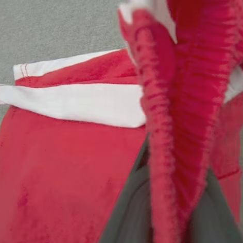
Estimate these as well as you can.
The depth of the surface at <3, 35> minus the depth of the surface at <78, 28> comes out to 81 millimetres.
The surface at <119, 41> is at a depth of 217 millimetres.
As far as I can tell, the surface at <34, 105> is 220 millimetres from the camera.
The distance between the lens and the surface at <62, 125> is 209 millimetres.
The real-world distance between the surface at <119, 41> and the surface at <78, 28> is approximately 60 millimetres.
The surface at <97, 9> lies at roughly 250 millimetres from the camera.
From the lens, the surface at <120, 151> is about 167 millimetres away.
